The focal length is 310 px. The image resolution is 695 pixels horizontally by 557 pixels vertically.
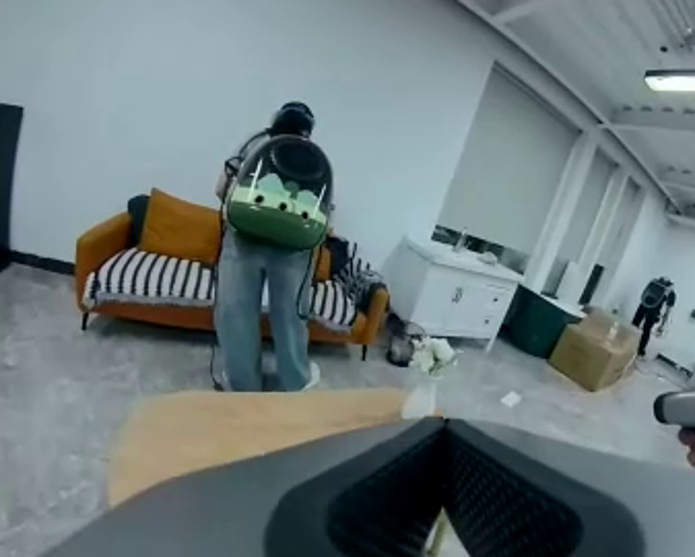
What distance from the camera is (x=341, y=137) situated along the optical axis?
2.149 metres

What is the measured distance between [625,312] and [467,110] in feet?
15.684

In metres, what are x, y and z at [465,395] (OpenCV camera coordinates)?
(0.771, 0.815, 1.953)

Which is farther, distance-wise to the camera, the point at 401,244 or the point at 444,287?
the point at 401,244

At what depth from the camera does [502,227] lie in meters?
2.943

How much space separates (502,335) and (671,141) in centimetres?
321.7

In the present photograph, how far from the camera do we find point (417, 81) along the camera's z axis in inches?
82.93

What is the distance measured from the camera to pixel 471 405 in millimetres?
1853

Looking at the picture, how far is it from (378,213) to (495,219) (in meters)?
1.336

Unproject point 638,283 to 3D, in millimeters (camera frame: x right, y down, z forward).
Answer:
(5020, 123, 3921)

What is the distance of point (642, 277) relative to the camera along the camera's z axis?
389.1cm

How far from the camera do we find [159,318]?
160.1 centimetres

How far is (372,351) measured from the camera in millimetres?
2242

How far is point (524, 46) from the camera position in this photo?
1966 mm

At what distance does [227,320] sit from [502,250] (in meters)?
2.816

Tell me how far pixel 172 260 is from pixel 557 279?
422.8 centimetres

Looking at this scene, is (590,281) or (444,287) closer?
(444,287)

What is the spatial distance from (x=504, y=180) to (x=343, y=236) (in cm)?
171.7

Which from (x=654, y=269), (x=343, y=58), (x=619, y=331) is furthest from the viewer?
(x=654, y=269)

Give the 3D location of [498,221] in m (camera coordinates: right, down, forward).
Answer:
(1.515, -0.593, 2.890)

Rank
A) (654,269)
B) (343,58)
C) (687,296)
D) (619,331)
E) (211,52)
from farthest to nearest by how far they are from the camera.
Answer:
(654,269), (687,296), (619,331), (343,58), (211,52)

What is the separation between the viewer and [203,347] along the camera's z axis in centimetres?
180.0

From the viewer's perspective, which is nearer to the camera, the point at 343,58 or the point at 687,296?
the point at 343,58
